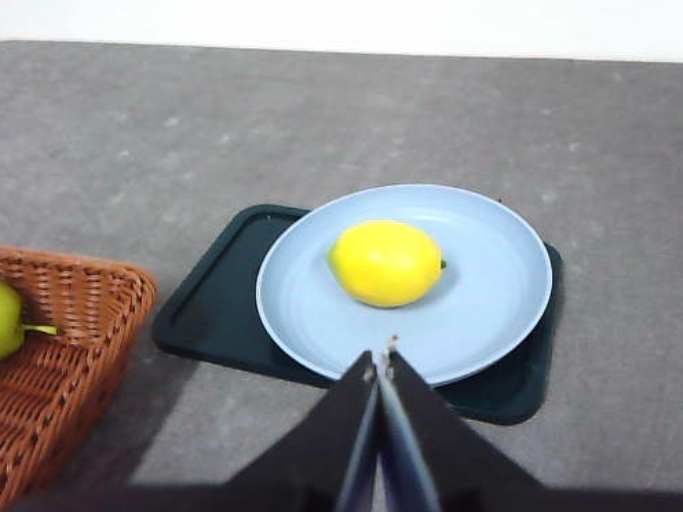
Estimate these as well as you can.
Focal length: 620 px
Tell me the distance from the viewpoint to the surface at (46, 48).
Depth: 92 centimeters.
From where this photo was taken, how far away is the lemon at (386, 262)?
The lemon at (386, 262) sits about 39 centimeters away.
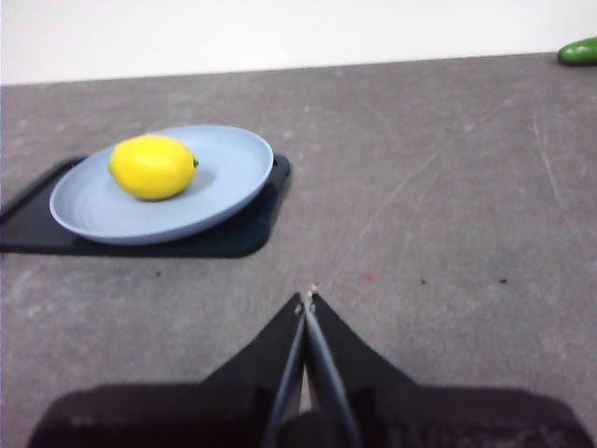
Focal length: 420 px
Tell me the distance from the viewpoint to the yellow lemon at (151, 167).
Depth: 36 centimeters.
From where this photo was taken, how far away is the flat black tray at (28, 225)?
The flat black tray at (28, 225) sits about 39 centimeters away.
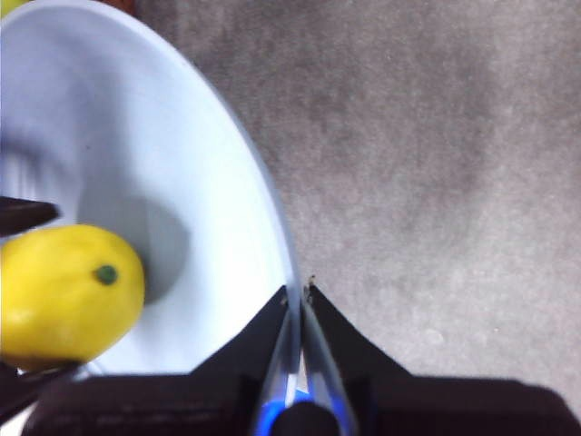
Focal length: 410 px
Tell me the distance from the viewpoint to the lemon at (64, 291).
Depth: 16 centimeters.
From where this photo was taken, how far away is the surface at (47, 409)?
The surface at (47, 409) sits about 5 centimeters away.
